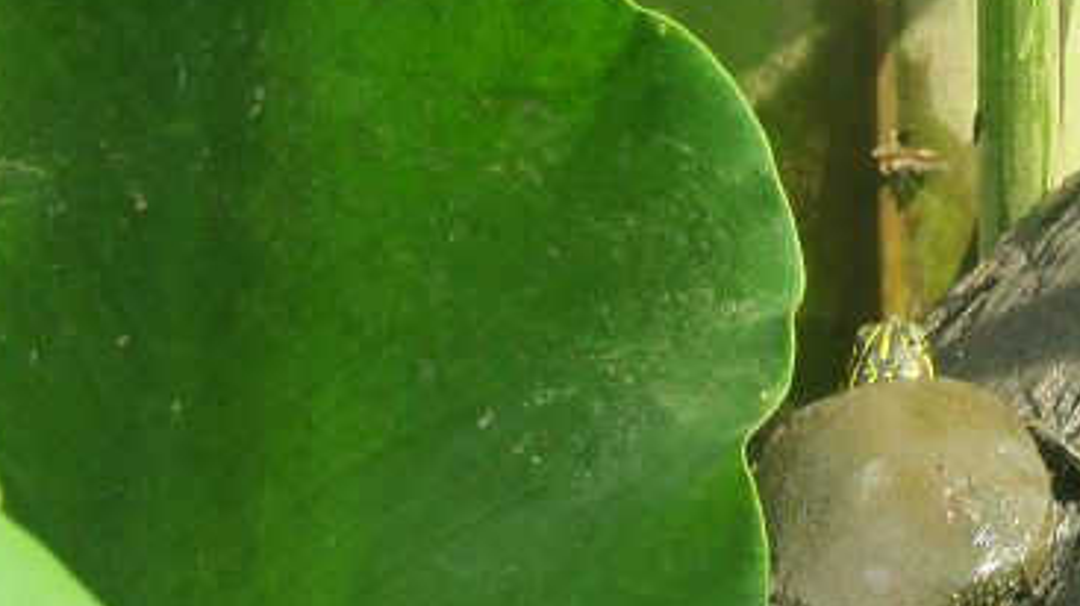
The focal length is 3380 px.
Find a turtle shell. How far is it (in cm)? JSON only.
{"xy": [901, 507], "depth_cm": 148.7}
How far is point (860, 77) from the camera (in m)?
1.681
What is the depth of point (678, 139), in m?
0.853
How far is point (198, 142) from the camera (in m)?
0.860
